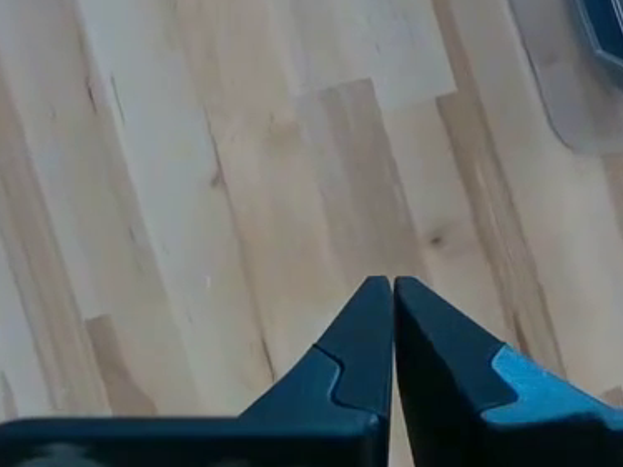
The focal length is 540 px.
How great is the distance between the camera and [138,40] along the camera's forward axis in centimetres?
26.8

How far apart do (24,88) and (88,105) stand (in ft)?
0.103

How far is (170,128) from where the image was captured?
27.0 cm

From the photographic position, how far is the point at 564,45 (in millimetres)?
272

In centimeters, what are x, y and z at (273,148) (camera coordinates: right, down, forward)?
(-1.8, -4.3, 27.1)

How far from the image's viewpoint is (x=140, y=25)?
10.56 inches

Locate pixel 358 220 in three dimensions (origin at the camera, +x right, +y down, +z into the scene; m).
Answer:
(0.024, -0.007, 0.273)

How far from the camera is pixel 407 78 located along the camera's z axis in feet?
0.889

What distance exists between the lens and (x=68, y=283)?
0.893ft

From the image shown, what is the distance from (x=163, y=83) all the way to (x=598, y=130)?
226mm

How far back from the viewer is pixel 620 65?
206mm

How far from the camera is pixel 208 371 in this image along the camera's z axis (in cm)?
27.5

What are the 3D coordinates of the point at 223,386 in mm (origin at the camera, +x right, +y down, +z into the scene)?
(-43, 76, 275)

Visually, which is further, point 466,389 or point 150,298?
point 150,298

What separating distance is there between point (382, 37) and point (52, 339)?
8.75 inches

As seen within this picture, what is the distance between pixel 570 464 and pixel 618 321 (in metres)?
0.279

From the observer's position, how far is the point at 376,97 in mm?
271

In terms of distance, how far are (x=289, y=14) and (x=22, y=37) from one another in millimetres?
130

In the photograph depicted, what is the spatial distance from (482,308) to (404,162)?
0.086 metres

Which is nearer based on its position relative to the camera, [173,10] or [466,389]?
[466,389]
